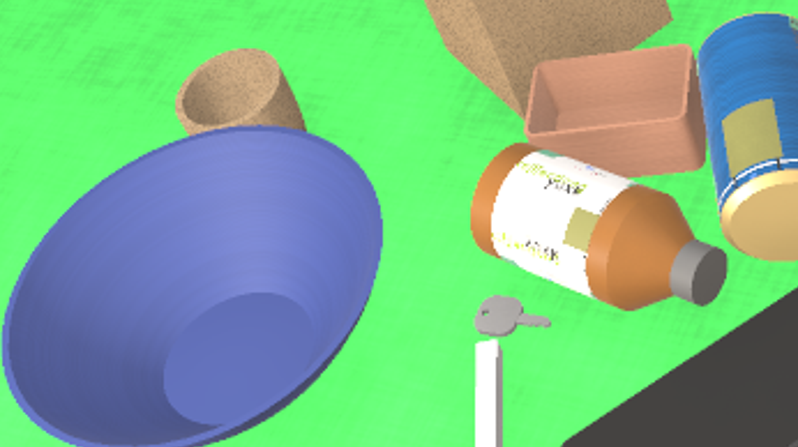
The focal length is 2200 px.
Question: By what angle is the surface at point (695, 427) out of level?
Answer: 0 degrees.

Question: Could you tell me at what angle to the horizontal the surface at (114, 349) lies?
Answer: 45 degrees.

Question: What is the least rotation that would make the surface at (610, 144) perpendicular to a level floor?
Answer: 0 degrees.

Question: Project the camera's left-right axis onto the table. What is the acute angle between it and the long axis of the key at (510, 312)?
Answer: 25 degrees.

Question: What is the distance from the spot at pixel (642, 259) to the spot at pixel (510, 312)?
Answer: 9.6 cm.

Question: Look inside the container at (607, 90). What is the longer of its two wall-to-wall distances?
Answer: 8.4 cm.

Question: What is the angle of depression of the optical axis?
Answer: 44 degrees.

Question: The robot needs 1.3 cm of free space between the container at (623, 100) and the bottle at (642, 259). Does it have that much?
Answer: No.

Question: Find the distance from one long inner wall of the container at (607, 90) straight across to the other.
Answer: 5.1 cm.

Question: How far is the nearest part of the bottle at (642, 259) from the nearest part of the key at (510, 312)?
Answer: 1.6 cm.

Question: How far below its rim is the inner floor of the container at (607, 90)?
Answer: 3.8 cm.

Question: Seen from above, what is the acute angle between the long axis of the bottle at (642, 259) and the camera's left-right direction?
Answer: 40 degrees.

